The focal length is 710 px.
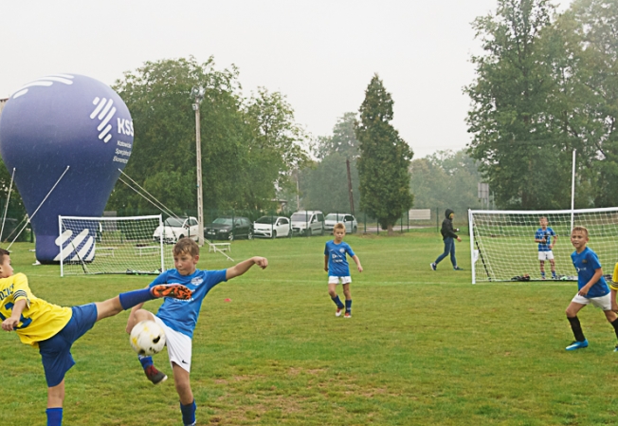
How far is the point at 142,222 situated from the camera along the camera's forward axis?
40.0m

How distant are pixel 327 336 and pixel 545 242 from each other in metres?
10.8

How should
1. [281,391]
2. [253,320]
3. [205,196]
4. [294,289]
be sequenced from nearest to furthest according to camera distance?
[281,391] < [253,320] < [294,289] < [205,196]

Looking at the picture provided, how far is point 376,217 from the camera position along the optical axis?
2209 inches

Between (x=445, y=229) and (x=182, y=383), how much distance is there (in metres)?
18.0

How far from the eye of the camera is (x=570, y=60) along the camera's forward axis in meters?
59.0

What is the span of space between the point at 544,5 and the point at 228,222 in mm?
31050

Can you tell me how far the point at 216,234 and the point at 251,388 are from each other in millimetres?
39989

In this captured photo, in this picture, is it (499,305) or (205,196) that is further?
(205,196)

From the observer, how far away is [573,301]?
31.7ft

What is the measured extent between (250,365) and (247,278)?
12.2 metres

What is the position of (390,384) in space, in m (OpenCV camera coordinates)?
(0.89, 1.88, 7.80)

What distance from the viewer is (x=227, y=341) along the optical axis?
34.0 ft

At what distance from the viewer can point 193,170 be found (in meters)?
54.6

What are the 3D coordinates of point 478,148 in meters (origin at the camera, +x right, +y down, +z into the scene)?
(13.72, -5.24, 58.55)

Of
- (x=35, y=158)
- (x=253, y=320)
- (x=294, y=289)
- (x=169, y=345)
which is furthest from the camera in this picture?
(x=35, y=158)

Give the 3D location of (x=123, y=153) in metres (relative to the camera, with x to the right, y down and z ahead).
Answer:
(-7.16, -2.31, 26.93)

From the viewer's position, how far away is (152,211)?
2049 inches

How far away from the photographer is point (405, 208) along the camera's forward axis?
55.4 m

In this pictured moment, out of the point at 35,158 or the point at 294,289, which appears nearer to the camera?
the point at 294,289

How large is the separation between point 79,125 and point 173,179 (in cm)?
2843

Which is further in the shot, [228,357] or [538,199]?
[538,199]

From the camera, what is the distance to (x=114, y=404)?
6.92m
